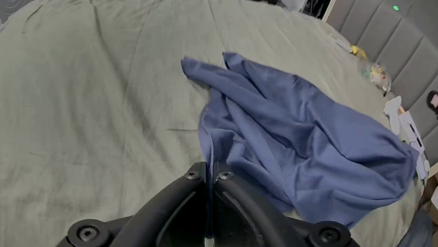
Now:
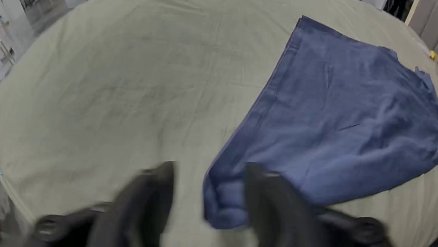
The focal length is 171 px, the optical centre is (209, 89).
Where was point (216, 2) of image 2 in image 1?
[62, 40]
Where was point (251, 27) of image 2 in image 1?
[72, 72]
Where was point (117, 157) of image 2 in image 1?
out of view
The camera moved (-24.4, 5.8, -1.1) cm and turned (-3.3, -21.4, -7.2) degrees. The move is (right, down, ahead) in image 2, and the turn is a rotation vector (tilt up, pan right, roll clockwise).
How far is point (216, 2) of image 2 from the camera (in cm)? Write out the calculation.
Same point in image 1: (62, 40)
Lens distortion: too large to triangulate
Depth by eye ≈ 45.2 cm
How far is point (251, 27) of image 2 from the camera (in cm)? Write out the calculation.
Same point in image 1: (72, 72)
Lens distortion: too large to triangulate
Depth by eye ≈ 36.0 cm
